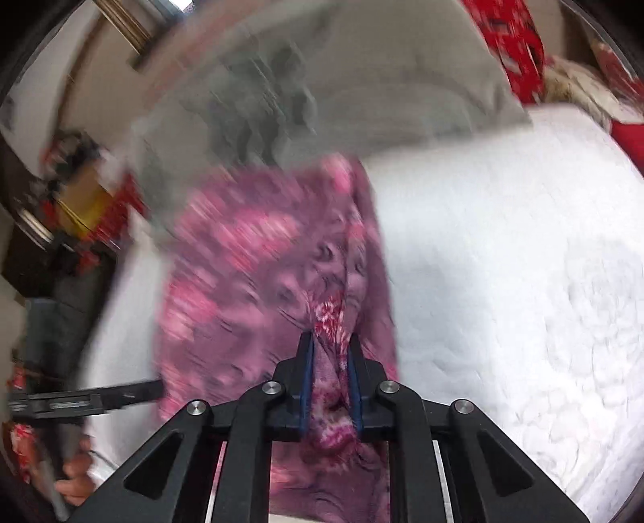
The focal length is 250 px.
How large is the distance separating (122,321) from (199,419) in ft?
1.79

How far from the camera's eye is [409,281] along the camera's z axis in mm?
164

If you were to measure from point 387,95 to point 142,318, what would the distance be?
506mm

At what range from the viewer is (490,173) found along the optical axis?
0.588ft

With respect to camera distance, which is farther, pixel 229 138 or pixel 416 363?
pixel 229 138

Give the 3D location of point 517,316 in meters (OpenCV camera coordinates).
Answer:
(0.116, 0.024, 0.116)

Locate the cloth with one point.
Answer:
[258, 274]

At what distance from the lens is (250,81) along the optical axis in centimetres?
21.5

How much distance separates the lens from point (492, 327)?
0.399ft

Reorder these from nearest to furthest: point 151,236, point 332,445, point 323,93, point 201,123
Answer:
point 332,445 < point 323,93 < point 201,123 < point 151,236

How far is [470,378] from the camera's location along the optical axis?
11.5 cm

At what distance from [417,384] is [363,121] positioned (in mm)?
243

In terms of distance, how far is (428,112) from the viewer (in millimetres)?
198

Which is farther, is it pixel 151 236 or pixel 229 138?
pixel 151 236

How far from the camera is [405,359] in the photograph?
0.14m

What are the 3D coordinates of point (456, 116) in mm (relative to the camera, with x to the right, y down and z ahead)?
(138, -167, 193)

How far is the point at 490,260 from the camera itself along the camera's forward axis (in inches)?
5.59

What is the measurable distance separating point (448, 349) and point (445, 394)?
0.03 m
